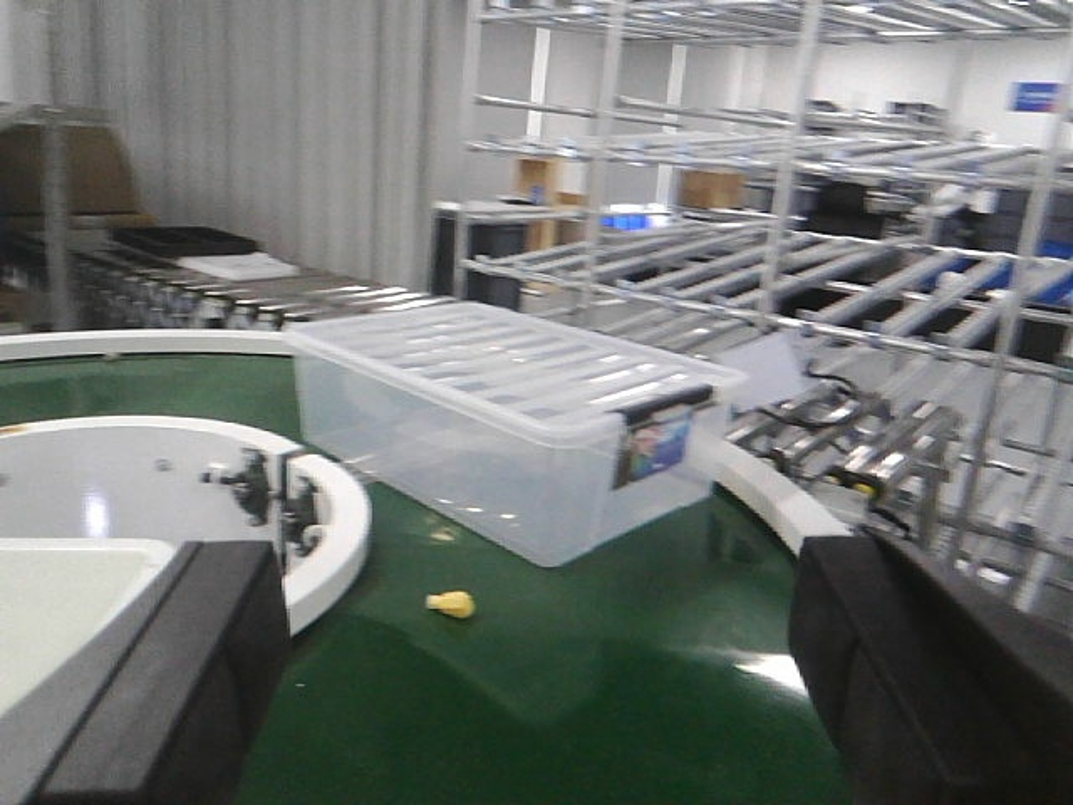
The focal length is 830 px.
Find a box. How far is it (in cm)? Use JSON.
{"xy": [542, 431], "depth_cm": 86.3}
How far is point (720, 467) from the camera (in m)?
1.162
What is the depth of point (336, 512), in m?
0.948
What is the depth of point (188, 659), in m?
0.093
